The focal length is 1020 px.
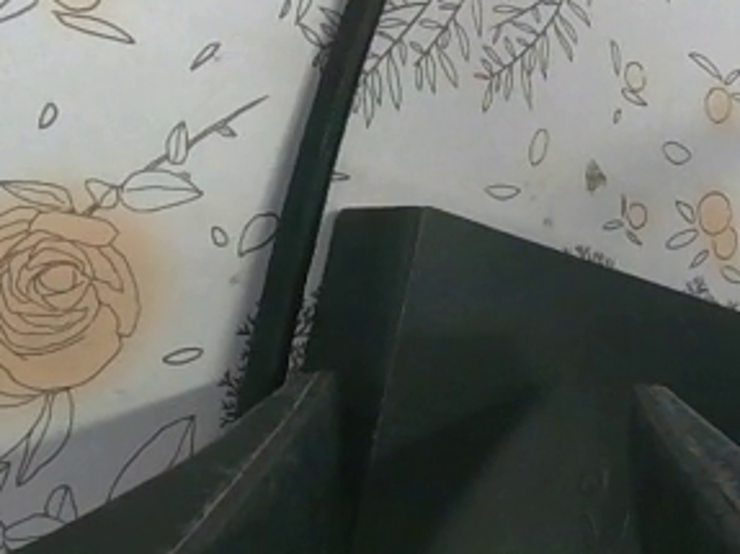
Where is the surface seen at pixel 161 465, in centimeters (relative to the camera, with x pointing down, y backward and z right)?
(2.8, -15.5, -3.1)

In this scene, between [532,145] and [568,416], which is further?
[532,145]

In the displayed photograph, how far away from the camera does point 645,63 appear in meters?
0.205

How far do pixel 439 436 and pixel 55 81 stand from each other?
0.074 metres

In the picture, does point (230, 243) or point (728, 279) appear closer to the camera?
point (230, 243)

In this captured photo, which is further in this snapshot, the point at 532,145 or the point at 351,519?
the point at 532,145

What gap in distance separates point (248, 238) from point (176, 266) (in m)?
0.012

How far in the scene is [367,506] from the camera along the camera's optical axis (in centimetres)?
14.3

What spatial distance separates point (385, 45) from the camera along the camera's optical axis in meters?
0.172

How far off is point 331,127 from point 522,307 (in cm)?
4.2

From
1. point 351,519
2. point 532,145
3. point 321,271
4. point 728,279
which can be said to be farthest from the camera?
point 728,279

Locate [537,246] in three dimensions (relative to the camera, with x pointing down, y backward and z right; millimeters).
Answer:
(-5, -158, 27)

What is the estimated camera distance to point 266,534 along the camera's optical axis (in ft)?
0.339

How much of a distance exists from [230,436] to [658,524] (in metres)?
0.053

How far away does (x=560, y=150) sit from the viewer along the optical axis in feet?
0.635

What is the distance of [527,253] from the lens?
15.7 cm

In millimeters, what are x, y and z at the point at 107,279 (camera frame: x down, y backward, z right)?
(0, -150, -37)

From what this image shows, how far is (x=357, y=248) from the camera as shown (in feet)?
0.515

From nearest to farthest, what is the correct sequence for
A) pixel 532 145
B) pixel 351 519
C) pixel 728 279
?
pixel 351 519
pixel 532 145
pixel 728 279

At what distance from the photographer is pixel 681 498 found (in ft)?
0.351

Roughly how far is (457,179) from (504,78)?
0.022m

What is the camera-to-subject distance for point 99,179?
5.86 inches

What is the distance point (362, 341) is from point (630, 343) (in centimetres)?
5.0
